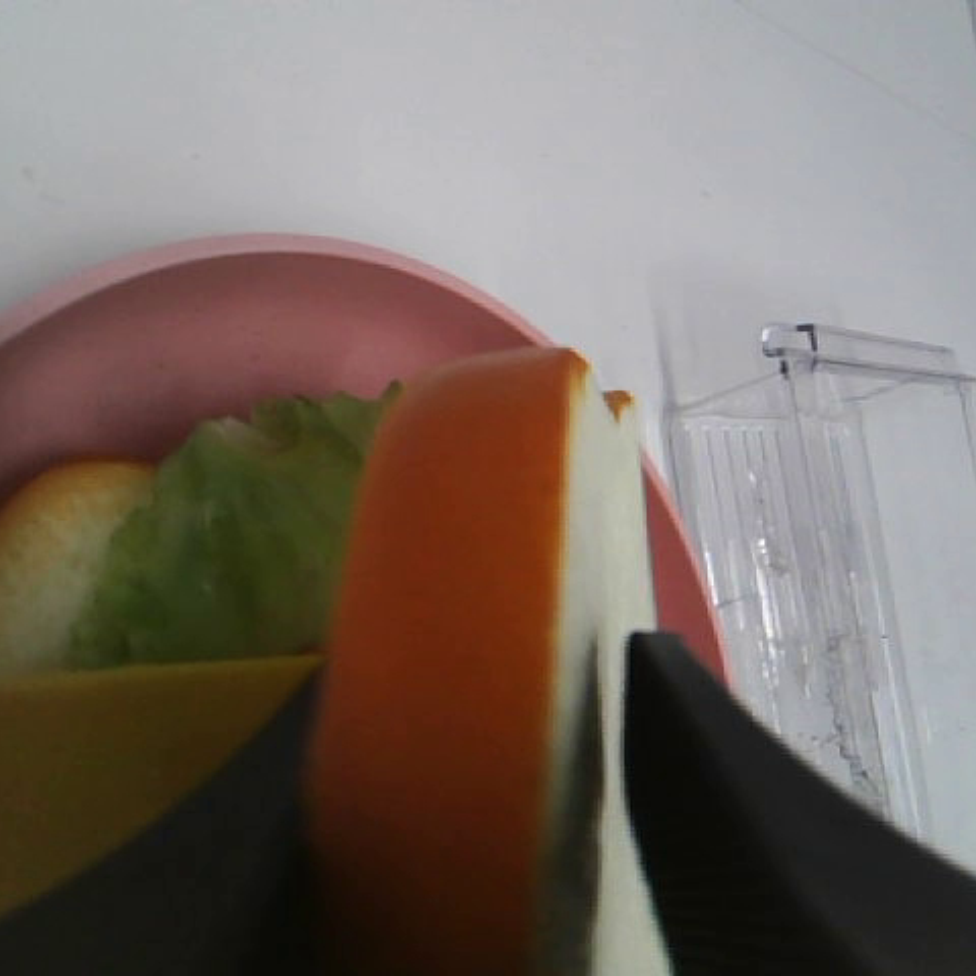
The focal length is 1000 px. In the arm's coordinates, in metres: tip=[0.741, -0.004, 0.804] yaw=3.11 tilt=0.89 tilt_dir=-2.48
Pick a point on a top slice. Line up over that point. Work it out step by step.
Top slice: pixel (446, 674)
Going straight down, the gripper lands at: (174, 670)
Offset right in the image ≈ -0.032 m, ignoring height (the point only appears right of the landing spot because of the viewpoint)
Offset up in the image ≈ 0.006 m
Image right, in the arm's axes = (cos(yaw), sin(yaw)) = (cos(3.11), sin(3.11)) = (-1.000, 0.032)
Image up, in the arm's axes = (-sin(yaw), cos(yaw)) = (-0.032, -1.000)
Move = offset right × image right + offset up × image up = -0.032 × (-1.000, 0.032) + 0.006 × (-0.032, -1.000) = (0.032, -0.007) m
New position = tip + move = (0.741, -0.004) + (0.032, -0.007) = (0.773, -0.011) m
Length of the move = √(0.032² + (-0.007)²) = 0.033 m
Lined up before moving (within 0.02 m)? 0.033 ≥ 0.02, so no
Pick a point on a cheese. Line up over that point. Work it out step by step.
Cheese: pixel (59, 796)
Going straight down, the gripper lands at: (174, 670)
Offset right in the image ≈ -0.036 m
Offset up in the image ≈ -0.011 m
Image right, in the arm's axes = (cos(yaw), sin(yaw)) = (cos(3.11), sin(3.11)) = (-1.000, 0.032)
Image up, in the arm's axes = (-sin(yaw), cos(yaw)) = (-0.032, -1.000)
Move = offset right × image right + offset up × image up = -0.036 × (-1.000, 0.032) + (-0.011) × (-0.032, -1.000) = (0.036, 0.010) m
New position = tip + move = (0.741, -0.004) + (0.036, 0.010) = (0.777, 0.006) m
Length of the move = √(0.036² + 0.010²) = 0.037 m
Lined up before moving (within 0.02 m)? 0.037 ≥ 0.02, so no
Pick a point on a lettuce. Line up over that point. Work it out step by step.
Lettuce: pixel (242, 529)
Going straight down, the gripper lands at: (174, 670)
Offset right in the image ≈ -0.009 m, ignoring height (the point only appears right of the landing spot because of the viewpoint)
Offset up in the image ≈ 0.023 m
Image right, in the arm's axes = (cos(yaw), sin(yaw)) = (cos(3.11), sin(3.11)) = (-1.000, 0.032)
Image up, in the arm's axes = (-sin(yaw), cos(yaw)) = (-0.032, -1.000)
Move = offset right × image right + offset up × image up = -0.009 × (-1.000, 0.032) + 0.023 × (-0.032, -1.000) = (0.008, -0.023) m
New position = tip + move = (0.741, -0.004) + (0.008, -0.023) = (0.749, -0.027) m
Length of the move = √(0.008² + (-0.023)²) = 0.024 m
Lined up before moving (within 0.02 m)? 0.024 ≥ 0.02, so no
